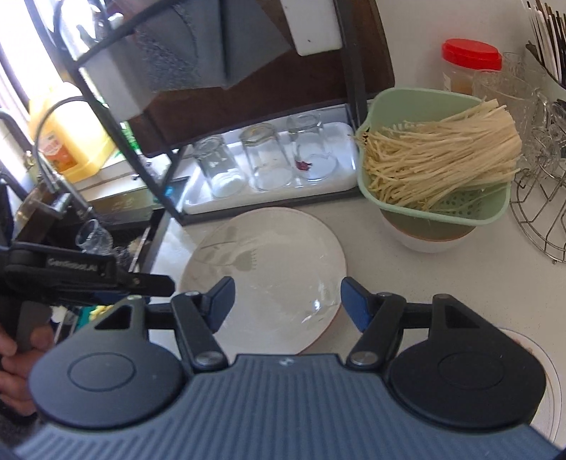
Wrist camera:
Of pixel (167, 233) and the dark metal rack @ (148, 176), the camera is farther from pixel (167, 233).
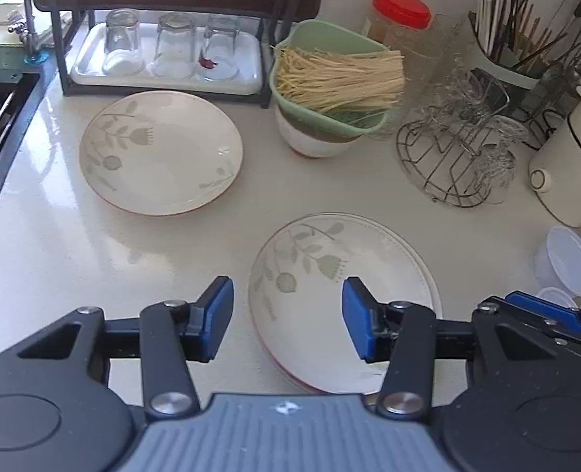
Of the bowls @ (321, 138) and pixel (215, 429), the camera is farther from the bowls @ (321, 138).
